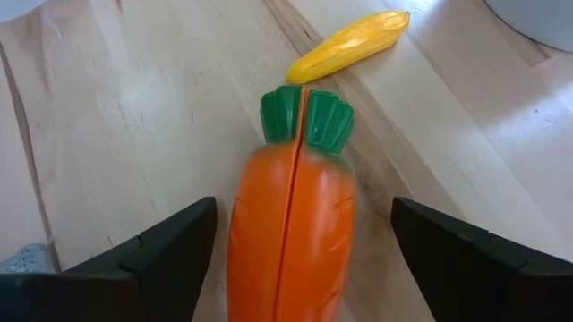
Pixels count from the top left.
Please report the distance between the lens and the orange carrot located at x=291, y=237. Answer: 3.0 in.
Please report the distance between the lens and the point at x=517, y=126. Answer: 5.1 in.
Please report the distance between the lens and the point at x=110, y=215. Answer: 4.4 in.
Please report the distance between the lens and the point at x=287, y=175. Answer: 3.1 in.
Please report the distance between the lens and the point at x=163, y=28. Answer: 5.5 in.
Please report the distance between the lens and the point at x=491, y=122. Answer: 5.1 in.
